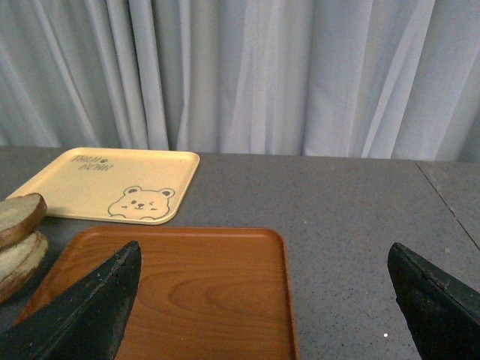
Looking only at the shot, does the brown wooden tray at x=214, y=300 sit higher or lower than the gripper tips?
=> lower
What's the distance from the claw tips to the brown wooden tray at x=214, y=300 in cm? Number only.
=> 28.6
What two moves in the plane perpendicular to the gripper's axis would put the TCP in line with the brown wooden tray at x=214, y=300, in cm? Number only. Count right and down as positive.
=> (-4.0, 23.1)
